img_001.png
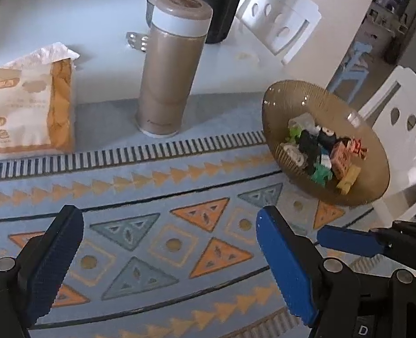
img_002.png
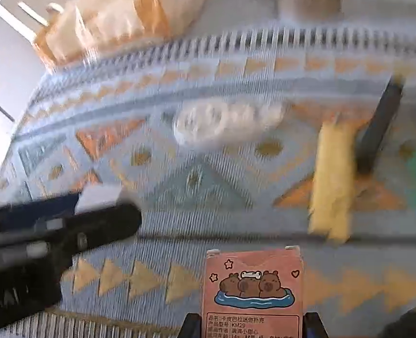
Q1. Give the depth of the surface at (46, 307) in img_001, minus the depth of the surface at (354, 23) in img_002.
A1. -19.2cm

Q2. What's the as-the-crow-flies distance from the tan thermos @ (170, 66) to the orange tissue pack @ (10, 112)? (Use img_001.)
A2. 20.5cm

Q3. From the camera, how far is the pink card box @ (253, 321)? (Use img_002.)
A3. 9.8cm

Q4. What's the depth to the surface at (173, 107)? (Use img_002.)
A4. 25.4cm

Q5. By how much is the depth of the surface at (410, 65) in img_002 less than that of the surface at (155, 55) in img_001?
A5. 8.3cm

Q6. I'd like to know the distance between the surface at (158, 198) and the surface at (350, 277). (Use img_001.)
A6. 28.7cm

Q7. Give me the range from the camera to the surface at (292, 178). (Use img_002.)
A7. 18.7cm

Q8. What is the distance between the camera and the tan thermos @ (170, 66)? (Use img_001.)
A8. 30.5cm

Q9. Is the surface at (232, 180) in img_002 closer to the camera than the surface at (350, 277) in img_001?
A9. nope

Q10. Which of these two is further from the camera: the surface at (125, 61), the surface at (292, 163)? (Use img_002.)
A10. the surface at (125, 61)

